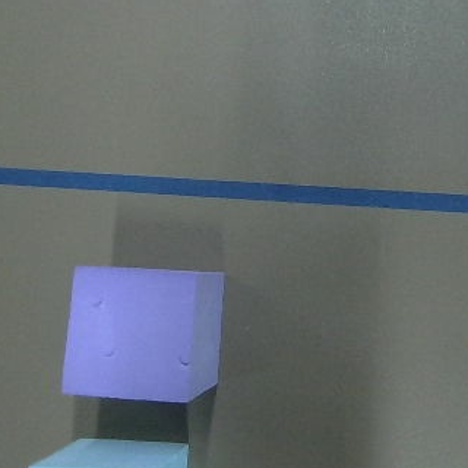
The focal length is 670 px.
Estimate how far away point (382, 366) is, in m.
0.36
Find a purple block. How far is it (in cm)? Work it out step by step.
Location: (144, 326)
Edge pixels: (69, 329), (219, 338)
Size in pixels = sqrt((219 - 69)^2 + (338 - 329)^2) = 150 px
Actual size ≈ 7.7 cm
Distance = focal length * actual size / size in pixels = 670 * 7.7 / 150 = 34.4 cm
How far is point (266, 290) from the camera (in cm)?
37.4
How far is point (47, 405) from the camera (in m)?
0.38
